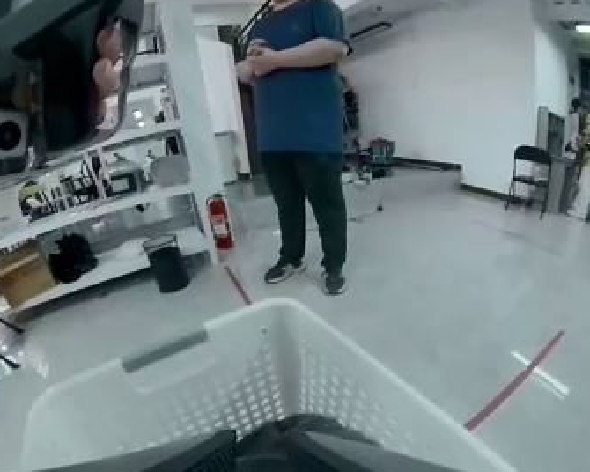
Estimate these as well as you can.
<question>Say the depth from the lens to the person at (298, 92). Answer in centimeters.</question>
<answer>It's about 118.9 cm away.</answer>
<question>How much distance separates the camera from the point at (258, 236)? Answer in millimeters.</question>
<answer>Roughly 2485 mm from the viewpoint.</answer>
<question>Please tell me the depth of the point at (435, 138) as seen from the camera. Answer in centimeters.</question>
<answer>It's roughly 413.9 cm from the lens.</answer>
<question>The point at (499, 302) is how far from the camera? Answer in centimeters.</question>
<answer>That's 131.3 cm.</answer>
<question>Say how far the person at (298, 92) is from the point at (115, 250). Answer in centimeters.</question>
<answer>It's about 188.2 cm.</answer>
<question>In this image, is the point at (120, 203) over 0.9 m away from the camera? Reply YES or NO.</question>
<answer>YES</answer>
